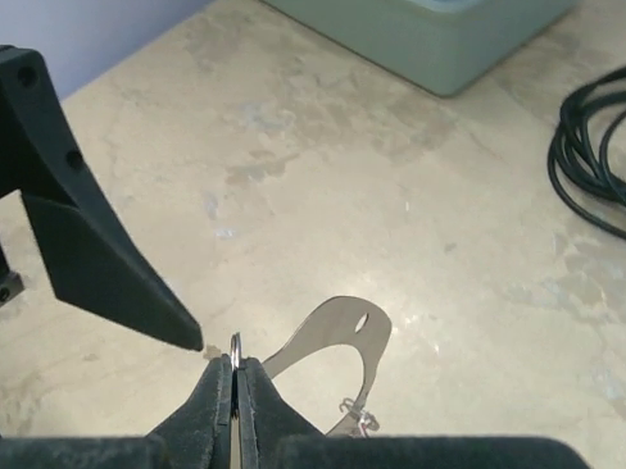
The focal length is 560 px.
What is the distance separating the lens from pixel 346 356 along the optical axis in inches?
16.22

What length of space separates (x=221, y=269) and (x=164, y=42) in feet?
1.201

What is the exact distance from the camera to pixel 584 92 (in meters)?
0.505

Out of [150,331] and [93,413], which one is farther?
[93,413]

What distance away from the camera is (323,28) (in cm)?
62.0

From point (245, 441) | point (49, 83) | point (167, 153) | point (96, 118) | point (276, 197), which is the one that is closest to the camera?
point (245, 441)

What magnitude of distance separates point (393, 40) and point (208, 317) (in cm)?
30.6

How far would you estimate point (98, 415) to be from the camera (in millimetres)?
411

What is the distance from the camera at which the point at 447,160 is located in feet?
1.662

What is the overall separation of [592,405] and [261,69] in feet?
1.488

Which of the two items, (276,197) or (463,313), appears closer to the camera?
(463,313)

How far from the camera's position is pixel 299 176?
524mm

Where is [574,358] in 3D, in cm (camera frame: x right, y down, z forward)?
(17.1, 8.3, 38.9)

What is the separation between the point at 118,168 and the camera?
57.2 centimetres

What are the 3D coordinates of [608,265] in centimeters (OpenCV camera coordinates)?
(21.0, 2.3, 42.5)

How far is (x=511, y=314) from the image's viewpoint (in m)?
0.414

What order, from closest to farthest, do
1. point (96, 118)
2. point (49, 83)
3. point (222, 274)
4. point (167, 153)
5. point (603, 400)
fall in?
1. point (49, 83)
2. point (603, 400)
3. point (222, 274)
4. point (167, 153)
5. point (96, 118)

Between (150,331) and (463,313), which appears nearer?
(150,331)

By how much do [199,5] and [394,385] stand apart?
0.594 meters

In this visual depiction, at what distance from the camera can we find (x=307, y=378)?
40.6 cm

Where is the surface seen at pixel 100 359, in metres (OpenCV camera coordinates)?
(-0.176, 0.104, 0.441)

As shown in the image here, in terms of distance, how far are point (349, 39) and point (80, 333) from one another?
15.70 inches

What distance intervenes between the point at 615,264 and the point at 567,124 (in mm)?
125
